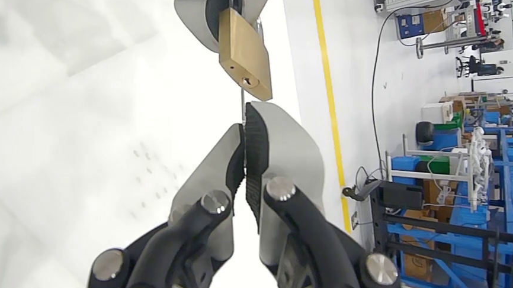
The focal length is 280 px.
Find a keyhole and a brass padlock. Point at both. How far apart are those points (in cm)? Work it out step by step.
Keyhole: at (246, 81), depth ≈ 15.2 cm
Brass padlock: at (244, 50), depth ≈ 14.4 cm
Gap across the image ≈ 1.5 cm
Depth gap = 15.2 − 14.4 = 0.8 cm
Straight-line distance = √(gap across the image² + depth gap²) = √(1.5² + 0.8²) = 1.7 cm
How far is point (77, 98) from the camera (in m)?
0.248
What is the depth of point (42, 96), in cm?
22.8
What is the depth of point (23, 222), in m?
0.218
